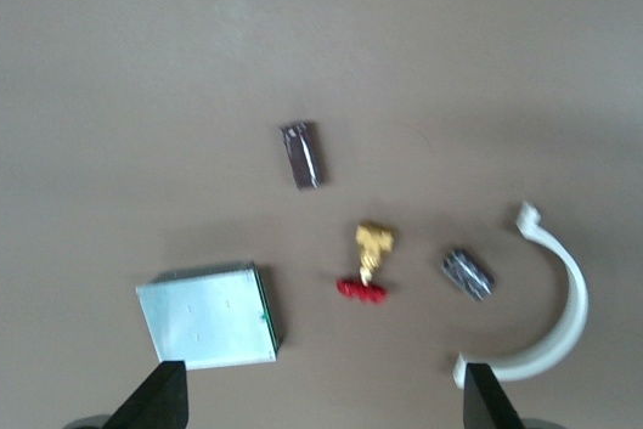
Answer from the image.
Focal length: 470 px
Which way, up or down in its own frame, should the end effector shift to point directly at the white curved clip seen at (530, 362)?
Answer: down
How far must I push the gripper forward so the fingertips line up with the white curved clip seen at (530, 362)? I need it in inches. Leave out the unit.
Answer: 11.8
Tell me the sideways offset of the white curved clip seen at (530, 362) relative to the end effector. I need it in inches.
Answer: 7.4 right
